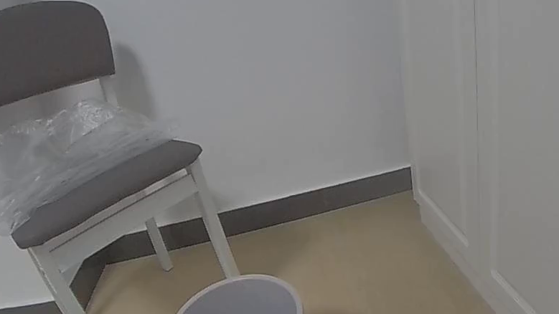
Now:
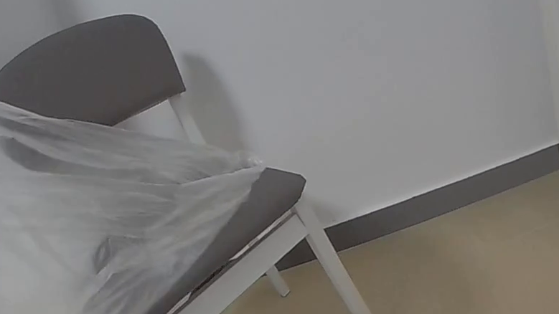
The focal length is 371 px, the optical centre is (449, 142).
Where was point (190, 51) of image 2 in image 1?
[123, 42]
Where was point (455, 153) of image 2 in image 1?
[328, 161]
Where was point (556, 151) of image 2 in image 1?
[408, 172]
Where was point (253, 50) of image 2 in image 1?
[174, 51]
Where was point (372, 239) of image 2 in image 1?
[257, 228]
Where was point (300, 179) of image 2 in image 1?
[197, 148]
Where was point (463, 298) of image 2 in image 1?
[319, 276]
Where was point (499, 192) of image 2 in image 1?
[365, 201]
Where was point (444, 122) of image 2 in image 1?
[322, 133]
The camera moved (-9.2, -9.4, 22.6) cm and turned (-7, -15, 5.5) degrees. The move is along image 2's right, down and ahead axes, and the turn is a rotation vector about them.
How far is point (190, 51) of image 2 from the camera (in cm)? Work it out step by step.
In image 1: (123, 42)
Lens distortion: too large to triangulate
Depth ≈ 73.6 cm
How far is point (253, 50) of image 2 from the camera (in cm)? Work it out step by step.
In image 1: (174, 51)
Lens distortion: too large to triangulate
Depth ≈ 78.0 cm
